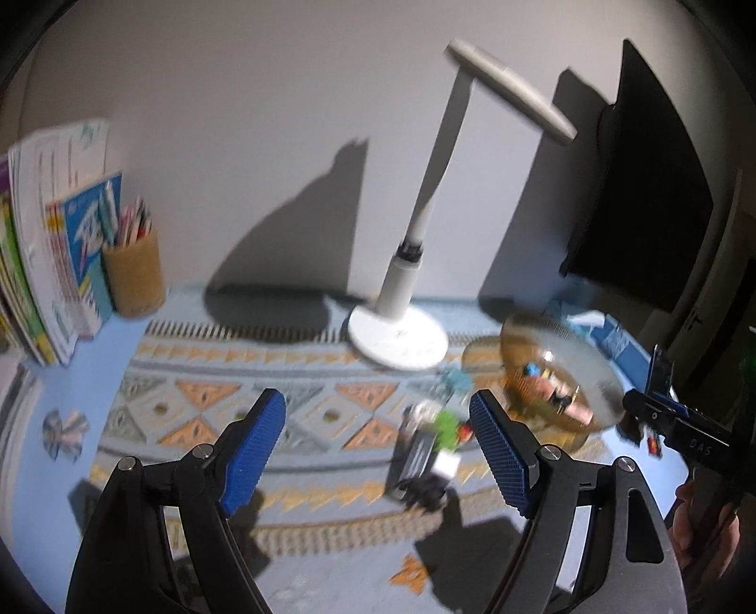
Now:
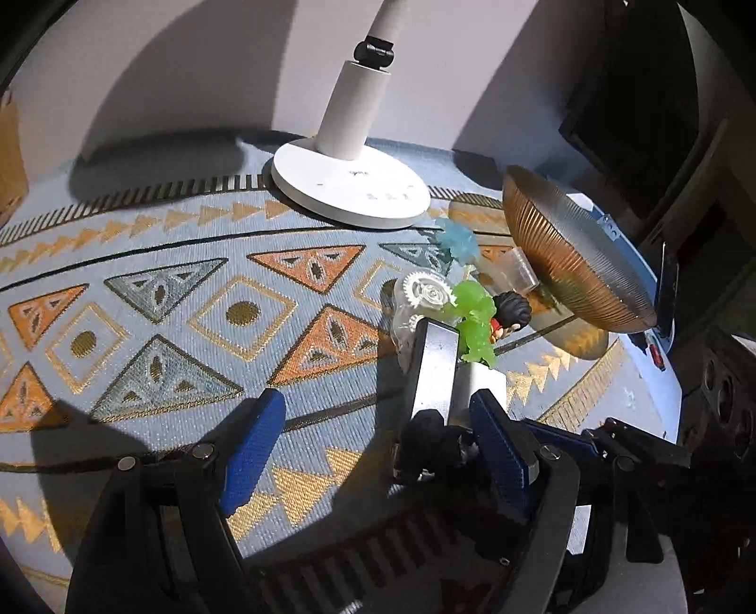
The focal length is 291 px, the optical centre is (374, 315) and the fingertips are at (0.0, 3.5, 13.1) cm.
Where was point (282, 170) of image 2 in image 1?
[354, 331]
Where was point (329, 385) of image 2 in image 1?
[370, 453]
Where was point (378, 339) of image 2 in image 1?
[397, 435]
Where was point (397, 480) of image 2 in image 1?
[395, 497]
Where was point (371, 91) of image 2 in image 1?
[409, 279]
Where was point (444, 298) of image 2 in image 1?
[434, 418]
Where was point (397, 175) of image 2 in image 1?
[426, 334]
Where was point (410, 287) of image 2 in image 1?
[418, 412]
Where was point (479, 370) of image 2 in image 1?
[442, 456]
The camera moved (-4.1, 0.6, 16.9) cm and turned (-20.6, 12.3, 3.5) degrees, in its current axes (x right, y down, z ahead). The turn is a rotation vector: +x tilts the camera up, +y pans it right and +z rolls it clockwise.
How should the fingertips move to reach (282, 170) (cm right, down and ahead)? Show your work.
Same point in image 1: (354, 331)
Lens distortion: too large to triangulate
Depth by eye: about 21.2 cm
Right of the camera: about -7.6 cm
Down from the camera: about -12.0 cm
Offset = (right, down, depth) - fingertips = (-7.6, -12.0, 21.2) - (0.0, 3.5, 13.1) = (-7.6, -15.5, 8.1) cm
Between the fingers? no
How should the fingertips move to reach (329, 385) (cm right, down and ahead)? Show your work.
Same point in image 1: (370, 453)
Lens distortion: too large to triangulate
Depth by eye: about 13.9 cm
Right of the camera = (x - centre x) * depth / focal length = (329 - 374) * 13.9 / 291 = -2.1 cm
Down from the camera = (y - centre y) * depth / focal length = (385 - 315) * 13.9 / 291 = 3.3 cm
Offset = (right, down, depth) - fingertips = (-2.1, 3.3, 13.9) - (0.0, 3.5, 13.1) = (-2.1, -0.2, 0.8) cm
Between the fingers? maybe
